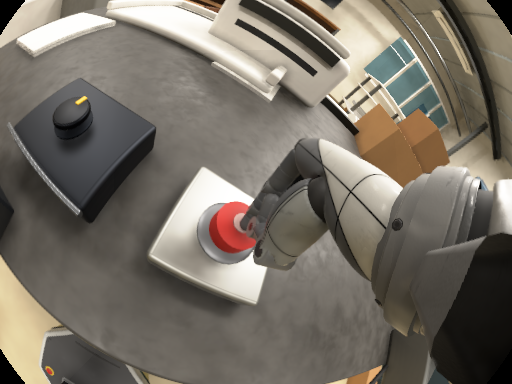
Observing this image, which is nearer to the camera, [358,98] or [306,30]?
[306,30]

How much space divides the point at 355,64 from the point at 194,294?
257.25 inches

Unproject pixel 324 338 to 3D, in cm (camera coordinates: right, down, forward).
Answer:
(13.9, 29.6, 26.3)

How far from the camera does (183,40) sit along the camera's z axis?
0.44 meters

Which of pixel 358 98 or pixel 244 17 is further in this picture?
pixel 358 98

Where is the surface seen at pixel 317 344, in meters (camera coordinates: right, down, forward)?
(0.120, 0.297, 0.249)

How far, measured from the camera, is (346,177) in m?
0.07

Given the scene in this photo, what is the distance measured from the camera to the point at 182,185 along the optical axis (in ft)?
0.87

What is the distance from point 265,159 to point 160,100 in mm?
269

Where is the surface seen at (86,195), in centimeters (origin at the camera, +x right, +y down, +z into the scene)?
(-18.1, 0.4, 13.3)

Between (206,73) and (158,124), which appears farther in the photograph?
(206,73)

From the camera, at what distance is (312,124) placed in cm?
66.7

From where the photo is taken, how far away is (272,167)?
40.0cm

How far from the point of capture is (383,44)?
3.20m

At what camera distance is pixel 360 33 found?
10.685 feet

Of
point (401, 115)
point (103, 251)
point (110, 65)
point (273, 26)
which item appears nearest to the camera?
point (103, 251)

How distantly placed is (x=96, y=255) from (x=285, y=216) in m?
0.23

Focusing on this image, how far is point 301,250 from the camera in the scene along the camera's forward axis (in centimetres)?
9.5

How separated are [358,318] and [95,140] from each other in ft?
2.09

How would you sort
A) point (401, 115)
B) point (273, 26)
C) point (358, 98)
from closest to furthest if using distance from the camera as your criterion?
point (273, 26) < point (401, 115) < point (358, 98)

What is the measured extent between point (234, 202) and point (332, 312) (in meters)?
0.33

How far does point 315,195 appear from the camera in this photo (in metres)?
0.08

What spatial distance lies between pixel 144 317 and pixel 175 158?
0.24 m
